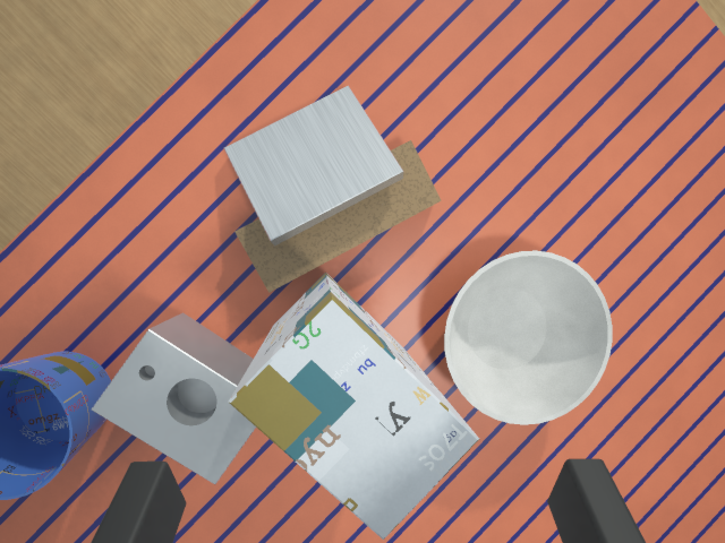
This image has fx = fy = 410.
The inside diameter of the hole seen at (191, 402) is 1.0 inches.
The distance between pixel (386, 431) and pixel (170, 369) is 5.1 inches.
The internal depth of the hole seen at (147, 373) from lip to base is 0.3 inches.
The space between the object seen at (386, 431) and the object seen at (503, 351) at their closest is 0.8 inches.
